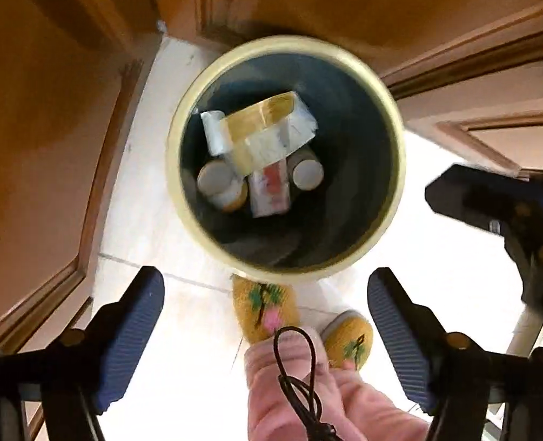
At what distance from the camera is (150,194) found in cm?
49.4

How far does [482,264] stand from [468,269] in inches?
1.95

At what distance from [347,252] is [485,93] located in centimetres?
21.0

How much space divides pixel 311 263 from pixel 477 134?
0.307 metres

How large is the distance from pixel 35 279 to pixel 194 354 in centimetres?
37.0

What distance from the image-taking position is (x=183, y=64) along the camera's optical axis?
0.452m

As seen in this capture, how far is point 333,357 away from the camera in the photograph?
21.37 inches

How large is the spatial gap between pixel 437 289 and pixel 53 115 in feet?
2.353

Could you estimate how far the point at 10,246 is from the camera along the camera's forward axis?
0.188 metres

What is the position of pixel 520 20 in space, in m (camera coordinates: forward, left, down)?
(0.135, -0.158, -0.118)

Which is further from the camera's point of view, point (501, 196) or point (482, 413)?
point (501, 196)

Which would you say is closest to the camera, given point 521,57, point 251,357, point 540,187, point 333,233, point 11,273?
point 540,187

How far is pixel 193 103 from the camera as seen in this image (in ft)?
0.892

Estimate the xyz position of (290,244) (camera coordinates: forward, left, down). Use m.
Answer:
(0.443, -0.025, 0.032)

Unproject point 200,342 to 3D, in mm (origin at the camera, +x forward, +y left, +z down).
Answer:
(556, 123, 218)

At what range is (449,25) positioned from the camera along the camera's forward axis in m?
0.184

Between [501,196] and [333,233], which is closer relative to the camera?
[501,196]

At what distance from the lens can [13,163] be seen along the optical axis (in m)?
0.167

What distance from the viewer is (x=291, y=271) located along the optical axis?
1.088 feet

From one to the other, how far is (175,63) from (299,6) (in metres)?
0.272

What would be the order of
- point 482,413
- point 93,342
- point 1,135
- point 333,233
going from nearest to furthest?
point 482,413, point 93,342, point 1,135, point 333,233

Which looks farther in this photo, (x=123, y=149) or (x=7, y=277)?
(x=123, y=149)

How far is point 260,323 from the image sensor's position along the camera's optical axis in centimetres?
51.5
